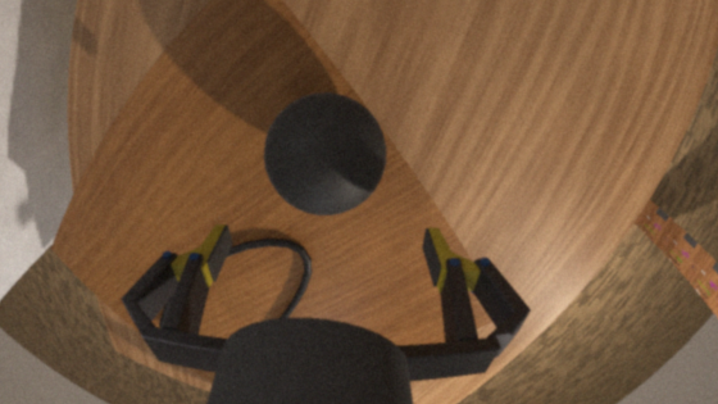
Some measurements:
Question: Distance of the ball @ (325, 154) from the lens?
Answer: 0.138m

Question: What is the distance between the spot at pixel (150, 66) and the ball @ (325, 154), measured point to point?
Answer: 0.152m

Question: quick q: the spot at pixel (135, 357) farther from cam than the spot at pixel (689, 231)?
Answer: no

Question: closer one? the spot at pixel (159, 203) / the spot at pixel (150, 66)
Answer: the spot at pixel (150, 66)

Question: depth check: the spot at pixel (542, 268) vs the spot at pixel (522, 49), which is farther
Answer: the spot at pixel (542, 268)

